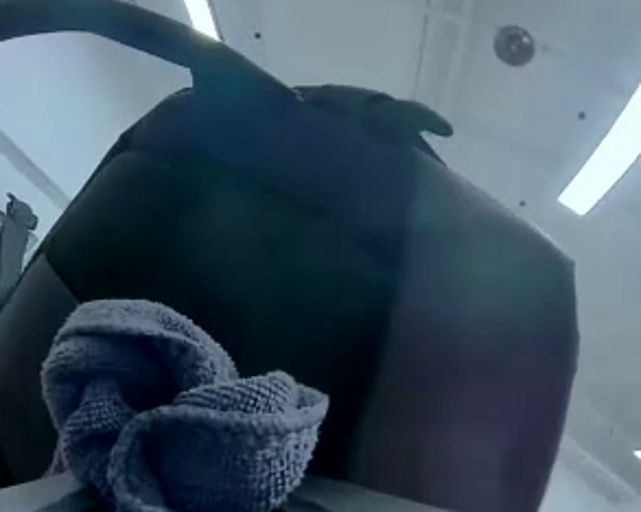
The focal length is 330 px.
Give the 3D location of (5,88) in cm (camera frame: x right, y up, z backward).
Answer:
(-253.7, 164.2, -190.0)

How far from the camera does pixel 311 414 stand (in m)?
0.08

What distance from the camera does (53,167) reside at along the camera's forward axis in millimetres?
2660

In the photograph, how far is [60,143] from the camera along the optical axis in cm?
263.0

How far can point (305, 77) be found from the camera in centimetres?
301.0

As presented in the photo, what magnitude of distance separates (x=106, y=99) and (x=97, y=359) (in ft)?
13.01

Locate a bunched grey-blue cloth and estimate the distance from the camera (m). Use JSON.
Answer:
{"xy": [180, 467], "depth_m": 0.062}

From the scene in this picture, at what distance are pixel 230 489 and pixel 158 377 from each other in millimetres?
35

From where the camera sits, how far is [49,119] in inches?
95.07

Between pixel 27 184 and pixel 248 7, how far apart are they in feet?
8.88

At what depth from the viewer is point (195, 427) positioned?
6.3cm

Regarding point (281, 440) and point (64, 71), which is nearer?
point (281, 440)

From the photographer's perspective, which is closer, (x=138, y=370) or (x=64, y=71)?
(x=138, y=370)

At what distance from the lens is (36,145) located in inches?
94.13

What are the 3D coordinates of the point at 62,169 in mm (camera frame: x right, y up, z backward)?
(-2614, 1036, -2769)

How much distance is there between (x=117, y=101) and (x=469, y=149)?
3.52m

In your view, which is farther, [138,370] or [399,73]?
[399,73]

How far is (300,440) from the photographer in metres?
0.07
